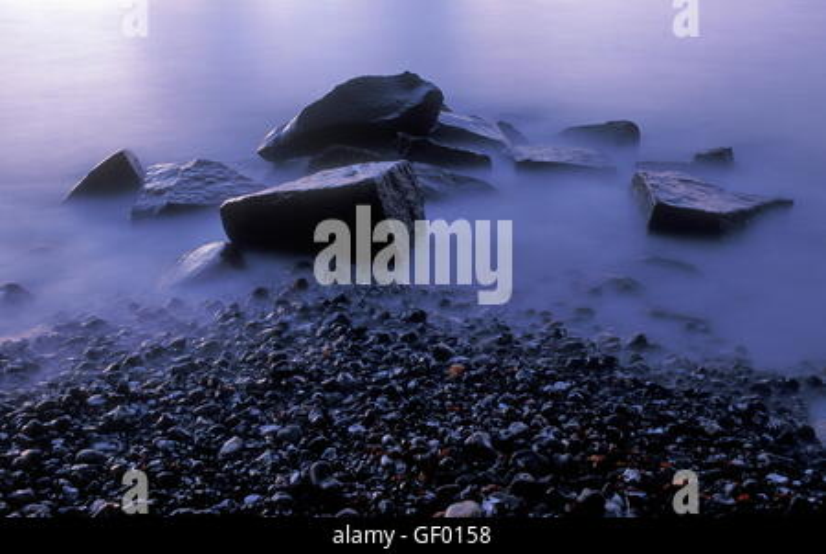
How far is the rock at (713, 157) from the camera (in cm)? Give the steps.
Edges: (693, 156), (734, 156)
Real span ≈ 37.1 cm
Apparent span = 734 − 693 = 41 px
Focal length ≈ 760 px
Depth = focal length × real span / apparent span = 760 × 37.1 / 41 = 687.7 cm
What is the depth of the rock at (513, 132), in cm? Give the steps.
Edges: (499, 120), (523, 144)
Real span ≈ 36.3 cm
Apparent span = √((523 − 499)² + (144 − 120)²) = 34 px
Depth = focal length × real span / apparent span = 760 × 36.3 / 34 = 811.4 cm
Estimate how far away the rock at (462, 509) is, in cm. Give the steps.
Edges: (444, 511), (481, 511)
Real span ≈ 12.6 cm
Apparent span = 481 − 444 = 37 px
Depth = focal length × real span / apparent span = 760 × 12.6 / 37 = 258.8 cm
